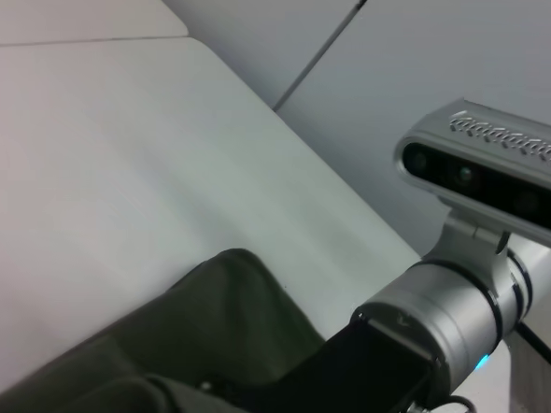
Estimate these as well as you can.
**How far apart, point to point, are pixel (213, 113) and pixel (21, 123) in inches? Reply in plain English.**
Approximately 10.2 inches.

**Give the depth of pixel (198, 248) relative to the camera. [inches] Reply in plain English.**
It's 18.6 inches away.

**Tell me the distance from the viewpoint to pixel (17, 48). [inches] Reply in plain English.**
Estimated at 20.0 inches.

**Estimate the depth separation of pixel (329, 26) relative to pixel (213, 113). [inches] Reply in plain English.**
Around 4.0 inches deeper.

**Give me the direct distance from pixel (198, 248) to pixel (334, 65). [inches] Reply in plain English.**
They're about 16.1 inches apart.

**How far back from the lens is pixel (21, 123) in inches? Reply in plain English.**
Around 17.4 inches.

**Work out whether pixel (21, 412) or pixel (334, 65) is the more distant one. Reply in plain English.**
Pixel (334, 65) lies farther out.

**How long would a straight line from pixel (329, 26) to pixel (21, 412) be in inches? Reply in plain English.**
About 24.6 inches.

